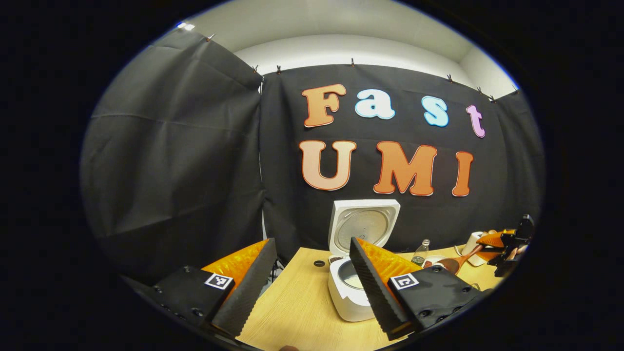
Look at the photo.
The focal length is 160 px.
closer to camera (point x=337, y=266 vs point x=425, y=99) = point x=337, y=266
point x=396, y=259 camera range (mm) = 88
depth at point x=320, y=177 (mm) = 892
distance point x=352, y=164 to point x=314, y=173 (mm) = 224
